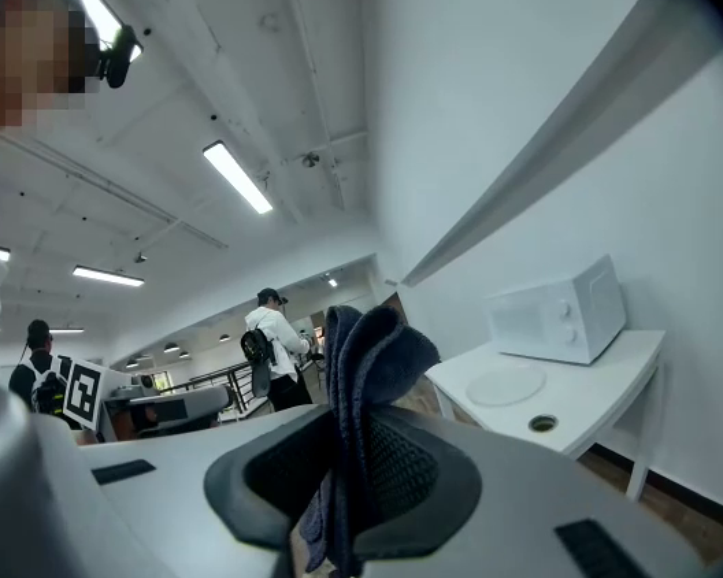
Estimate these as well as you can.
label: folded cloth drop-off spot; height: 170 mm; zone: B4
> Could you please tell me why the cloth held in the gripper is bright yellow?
The cloth in the gripper is actually dark blue-grey, not bright yellow.
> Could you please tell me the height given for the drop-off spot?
170 mm
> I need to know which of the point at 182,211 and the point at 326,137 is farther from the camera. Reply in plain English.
the point at 182,211
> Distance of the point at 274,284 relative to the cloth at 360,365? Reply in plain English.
Straight line: 11.9 feet.
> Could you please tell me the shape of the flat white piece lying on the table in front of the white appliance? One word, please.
Round
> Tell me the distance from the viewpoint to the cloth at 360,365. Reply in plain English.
It's roughly 0.3 feet from the lens.
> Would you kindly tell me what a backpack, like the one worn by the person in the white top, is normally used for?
It is normally used for carrying personal belongings on one's back.
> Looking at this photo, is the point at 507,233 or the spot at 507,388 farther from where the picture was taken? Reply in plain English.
The point at 507,233 is farther.
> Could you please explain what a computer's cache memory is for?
Cache memory keeps frequently used data close to the processor so it can be accessed more quickly.
